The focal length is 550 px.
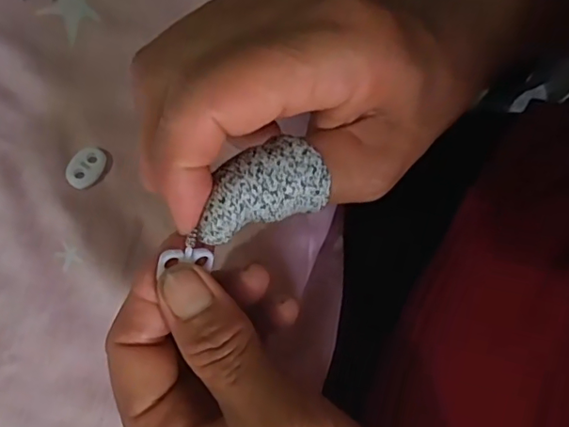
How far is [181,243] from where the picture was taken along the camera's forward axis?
0.554 feet

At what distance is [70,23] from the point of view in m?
0.292

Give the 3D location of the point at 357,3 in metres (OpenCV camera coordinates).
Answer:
(0.017, -0.053, 0.157)

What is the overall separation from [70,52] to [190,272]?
0.178m

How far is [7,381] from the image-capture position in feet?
0.744

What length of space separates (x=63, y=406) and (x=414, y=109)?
0.608ft

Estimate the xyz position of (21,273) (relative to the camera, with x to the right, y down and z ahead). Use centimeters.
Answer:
(-12.5, 2.8, 24.3)

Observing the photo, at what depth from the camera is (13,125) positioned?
10.38 inches

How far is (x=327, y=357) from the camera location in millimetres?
268

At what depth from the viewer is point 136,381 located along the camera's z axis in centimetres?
16.5

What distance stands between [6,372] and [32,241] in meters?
0.064

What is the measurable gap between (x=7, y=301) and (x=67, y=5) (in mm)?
163

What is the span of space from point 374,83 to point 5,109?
19.3 centimetres

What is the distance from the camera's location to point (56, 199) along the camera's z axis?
10.09 inches

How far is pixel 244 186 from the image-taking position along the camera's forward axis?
0.552 feet

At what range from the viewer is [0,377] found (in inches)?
8.93

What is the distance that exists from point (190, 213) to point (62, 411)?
0.430 ft

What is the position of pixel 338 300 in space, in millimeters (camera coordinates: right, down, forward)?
(25, 45, 285)
